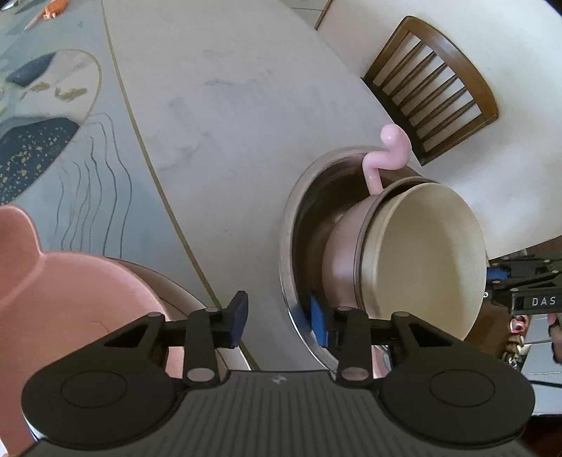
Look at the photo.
Does the gap between the lens and the table at [228, 105] exceed 20 inches? -> No
distance from camera to the spot at [252, 63] in inches? Leave out the unit. -> 10.6
What's the camera depth reading for the spot at [151, 191] in inches? Leave out the unit. -> 7.7
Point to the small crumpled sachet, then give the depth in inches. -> Not in this picture
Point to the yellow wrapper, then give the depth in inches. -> Can't see any yellow wrapper
